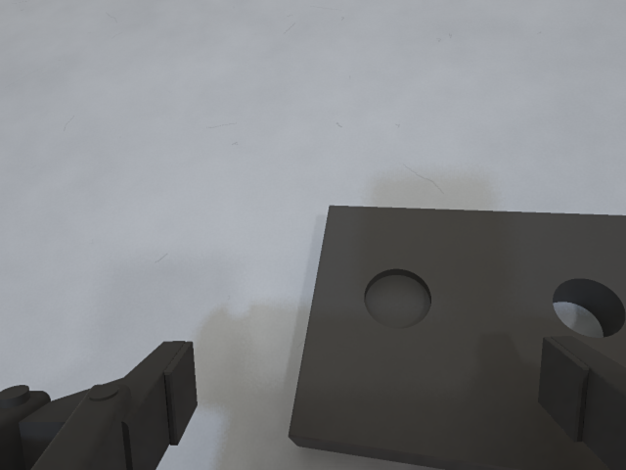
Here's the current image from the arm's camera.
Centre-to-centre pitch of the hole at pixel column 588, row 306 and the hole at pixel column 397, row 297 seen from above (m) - 0.052 metres
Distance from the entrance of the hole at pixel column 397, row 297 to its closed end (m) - 0.004 metres
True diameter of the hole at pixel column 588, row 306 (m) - 0.018 metres
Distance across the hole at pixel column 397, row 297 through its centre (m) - 0.020 metres
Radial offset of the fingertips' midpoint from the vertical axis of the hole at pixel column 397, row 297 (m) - 0.030 metres
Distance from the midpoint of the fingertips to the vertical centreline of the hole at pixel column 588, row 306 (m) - 0.065 metres
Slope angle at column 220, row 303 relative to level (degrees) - 0 degrees
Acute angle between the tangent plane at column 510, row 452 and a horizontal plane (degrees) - 0 degrees
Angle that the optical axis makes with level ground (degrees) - 54 degrees
